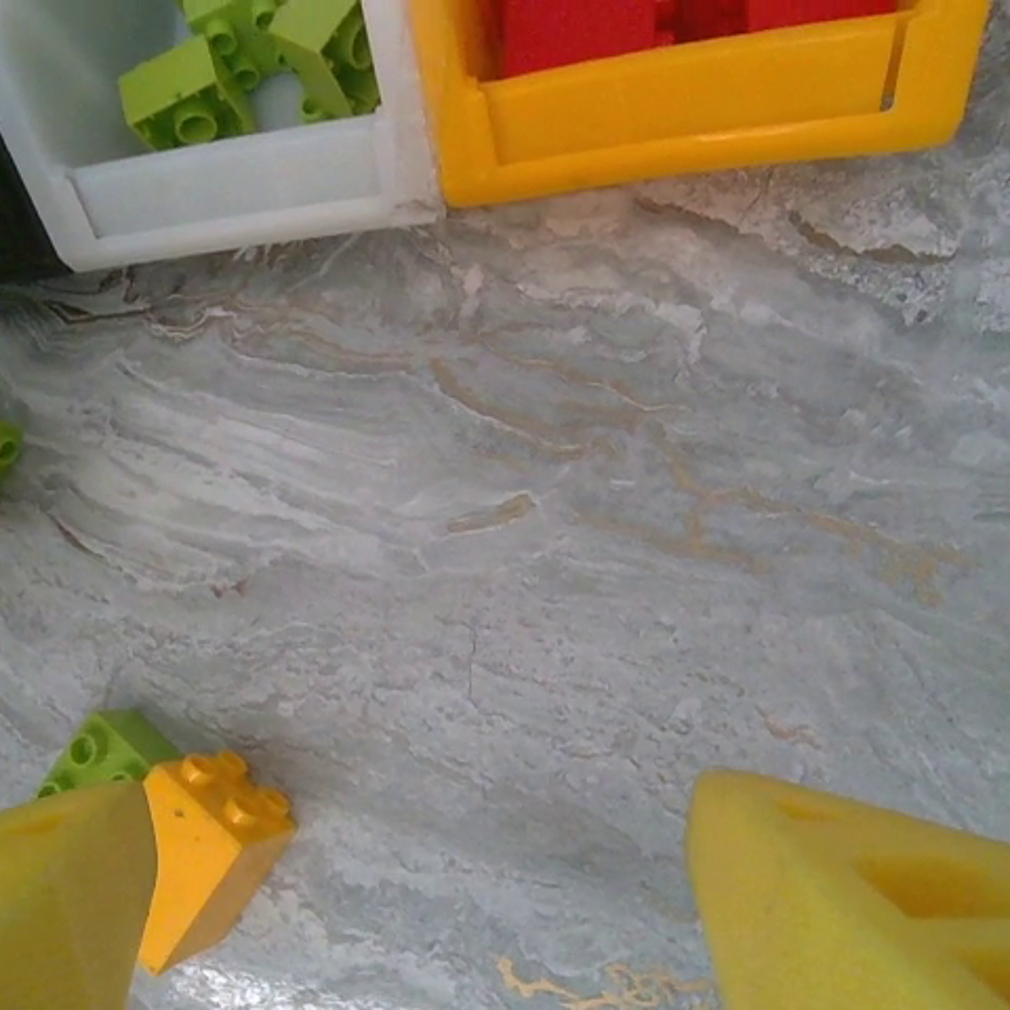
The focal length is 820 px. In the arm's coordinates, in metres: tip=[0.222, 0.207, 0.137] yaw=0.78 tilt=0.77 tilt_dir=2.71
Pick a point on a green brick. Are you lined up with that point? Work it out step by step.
Green brick: at (182, 99)
Spot straight below the gripper: (576, 767)
Gap right in the picture ≈ -0.099 m
Gap up in the picture ≈ 0.197 m
Picture right, in the arm's axes = (cos(yaw), sin(yaw)) = (cos(0.78), sin(0.78)) = (0.711, 0.703)
Picture up, in the arm's axes = (-sin(yaw), cos(yaw)) = (-0.703, 0.711)
Move = gap right × picture right + gap up × picture up = -0.099 × (0.711, 0.703) + 0.197 × (-0.703, 0.711) = (-0.209, 0.070) m
Target = tip + move = (0.222, 0.207) + (-0.209, 0.070) = (0.013, 0.277) m
Length of the move = √((-0.209)² + 0.070²) = 0.220 m
Lined up (within 0.02 m)? 0.220 ≥ 0.02, so no
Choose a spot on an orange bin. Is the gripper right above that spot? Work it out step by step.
Orange bin: at (863, 85)
Spot straight below the gripper: (576, 767)
Gap right in the picture ≈ 0.080 m
Gap up in the picture ≈ 0.145 m
Picture right, in the arm's axes = (cos(yaw), sin(yaw)) = (cos(0.78), sin(0.78)) = (0.711, 0.703)
Picture up, in the arm's axes = (-sin(yaw), cos(yaw)) = (-0.703, 0.711)
Move = gap right × picture right + gap up × picture up = 0.080 × (0.711, 0.703) + 0.145 × (-0.703, 0.711) = (-0.045, 0.159) m
Target = tip + move = (0.222, 0.207) + (-0.045, 0.159) = (0.177, 0.366) m
Length of the move = √((-0.045)² + 0.159²) = 0.165 m
Lined up (within 0.02 m)? 0.165 ≥ 0.02, so no
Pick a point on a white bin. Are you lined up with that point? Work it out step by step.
White bin: at (116, 200)
Spot straight below the gripper: (576, 767)
Gap right in the picture ≈ -0.113 m
Gap up in the picture ≈ 0.158 m
Picture right, in the arm's axes = (cos(yaw), sin(yaw)) = (cos(0.78), sin(0.78)) = (0.711, 0.703)
Picture up, in the arm's axes = (-sin(yaw), cos(yaw)) = (-0.703, 0.711)
Move = gap right × picture right + gap up × picture up = -0.113 × (0.711, 0.703) + 0.158 × (-0.703, 0.711) = (-0.191, 0.033) m
Target = tip + move = (0.222, 0.207) + (-0.191, 0.033) = (0.031, 0.240) m
Length of the move = √((-0.191)² + 0.033²) = 0.194 m
Lined up (within 0.02 m)? 0.194 ≥ 0.02, so no
